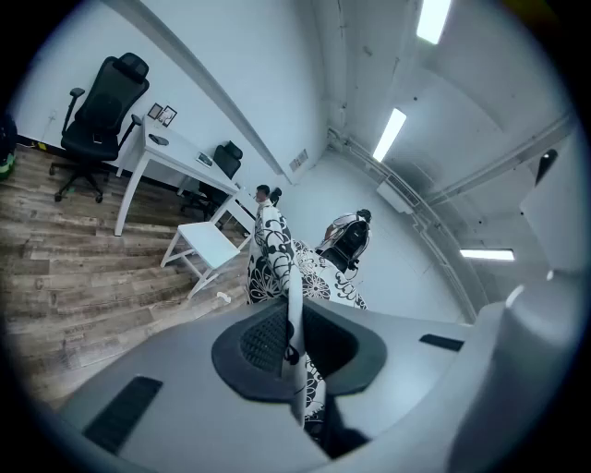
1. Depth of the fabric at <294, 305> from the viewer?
9.6cm
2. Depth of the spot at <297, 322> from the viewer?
9.2cm
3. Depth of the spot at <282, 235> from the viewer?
12.2cm
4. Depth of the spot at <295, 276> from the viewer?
10.8cm
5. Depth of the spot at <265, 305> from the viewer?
9.2cm
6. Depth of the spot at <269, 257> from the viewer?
11.4cm
